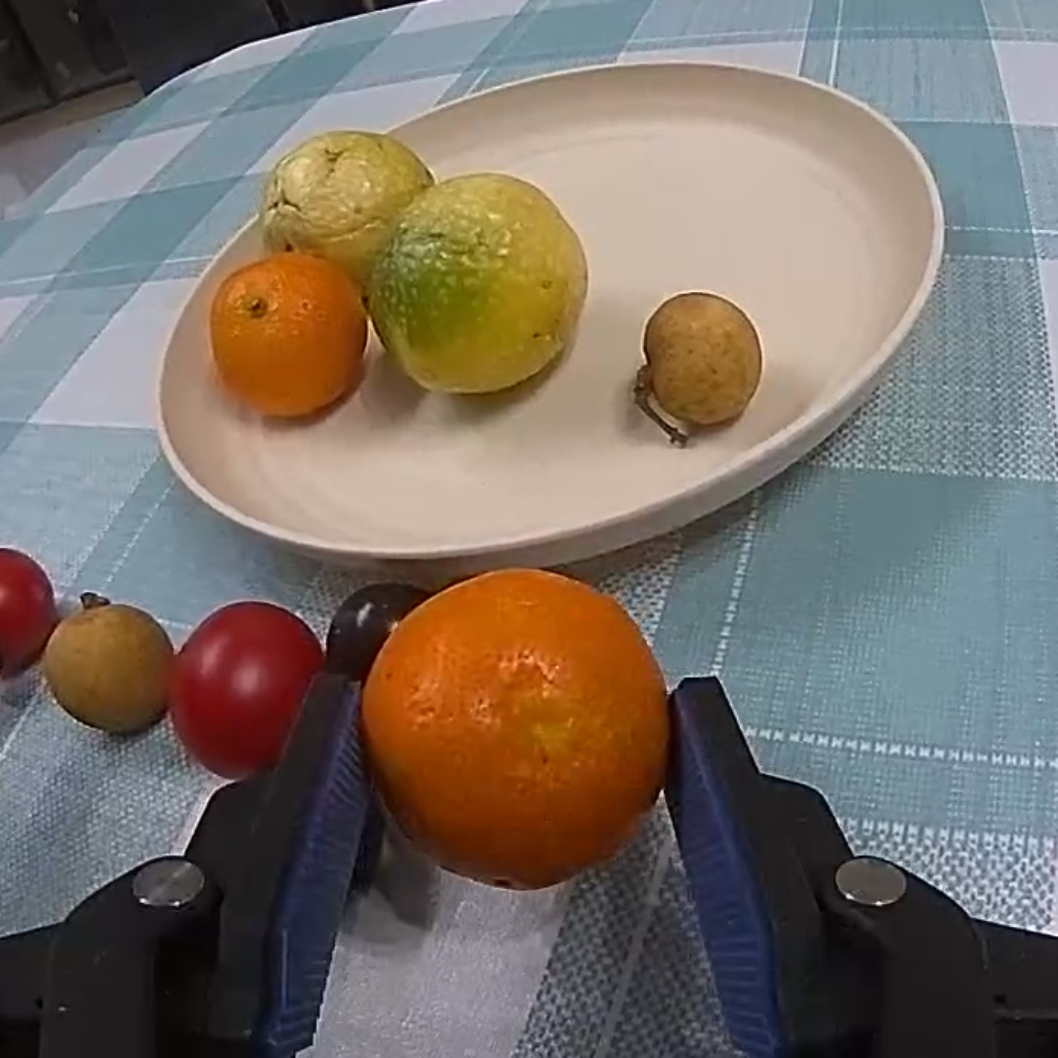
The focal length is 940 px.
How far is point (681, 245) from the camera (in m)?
0.250
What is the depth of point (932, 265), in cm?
17.4
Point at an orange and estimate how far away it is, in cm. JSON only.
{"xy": [516, 720], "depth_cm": 11.0}
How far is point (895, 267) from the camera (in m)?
0.207
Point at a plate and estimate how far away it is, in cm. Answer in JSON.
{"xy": [745, 184], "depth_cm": 25.8}
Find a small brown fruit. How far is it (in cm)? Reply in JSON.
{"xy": [110, 659], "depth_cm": 17.4}
